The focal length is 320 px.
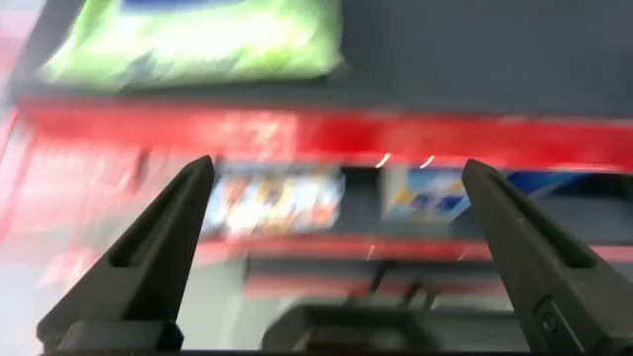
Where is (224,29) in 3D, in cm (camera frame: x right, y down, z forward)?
(-5.8, -9.7, 20.6)

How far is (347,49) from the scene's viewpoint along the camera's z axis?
0.816 ft

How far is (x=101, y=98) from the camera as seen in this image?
0.239 m

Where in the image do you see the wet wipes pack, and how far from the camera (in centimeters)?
(198,40), 20.9 centimeters

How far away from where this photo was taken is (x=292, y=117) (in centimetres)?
23.6

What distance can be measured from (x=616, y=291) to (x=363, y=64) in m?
0.208

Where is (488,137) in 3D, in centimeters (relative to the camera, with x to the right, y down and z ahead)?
(12.9, -3.2, 24.1)

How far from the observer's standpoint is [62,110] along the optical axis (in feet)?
0.787

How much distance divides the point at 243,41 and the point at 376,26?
0.112 meters

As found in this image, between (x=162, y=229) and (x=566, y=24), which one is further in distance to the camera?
(x=566, y=24)

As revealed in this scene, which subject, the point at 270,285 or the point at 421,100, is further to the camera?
the point at 270,285

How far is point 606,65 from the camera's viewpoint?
0.242 m

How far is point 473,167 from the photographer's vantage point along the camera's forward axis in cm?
11.9

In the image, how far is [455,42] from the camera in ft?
0.824

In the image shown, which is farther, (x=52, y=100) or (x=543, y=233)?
(x=52, y=100)

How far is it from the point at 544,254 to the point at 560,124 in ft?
0.655

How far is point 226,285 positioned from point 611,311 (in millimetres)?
1127

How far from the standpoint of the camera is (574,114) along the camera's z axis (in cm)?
22.9
